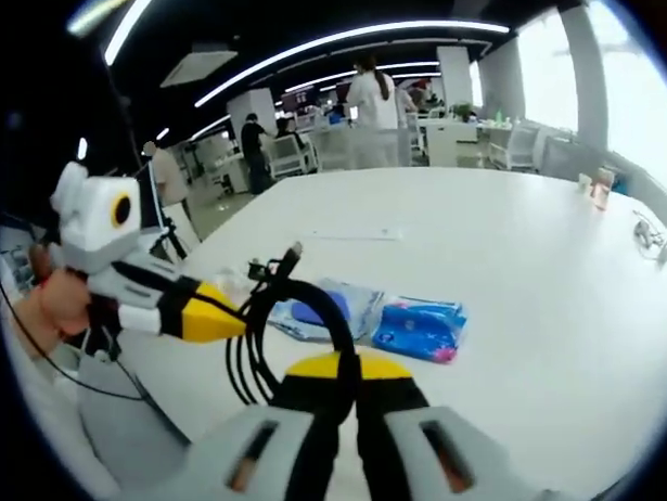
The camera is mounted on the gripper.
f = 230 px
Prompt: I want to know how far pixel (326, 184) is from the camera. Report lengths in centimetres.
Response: 99.7 centimetres

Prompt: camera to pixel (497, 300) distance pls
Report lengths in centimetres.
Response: 31.9 centimetres

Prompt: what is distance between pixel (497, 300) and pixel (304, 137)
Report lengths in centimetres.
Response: 335.7 centimetres

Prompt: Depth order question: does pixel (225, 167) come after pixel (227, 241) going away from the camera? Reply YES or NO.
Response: YES

